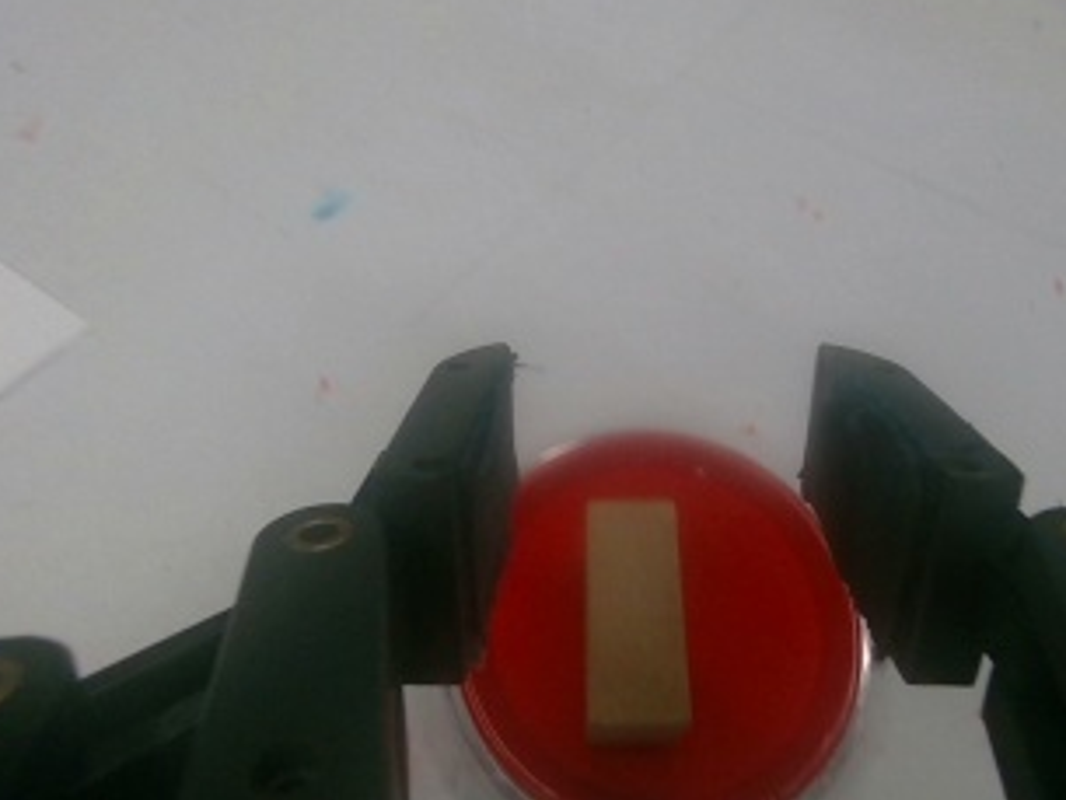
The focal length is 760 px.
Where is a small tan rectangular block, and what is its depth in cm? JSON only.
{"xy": [637, 623], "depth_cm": 11.5}
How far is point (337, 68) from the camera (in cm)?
24.6
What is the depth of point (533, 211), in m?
0.216
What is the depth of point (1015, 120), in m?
0.256
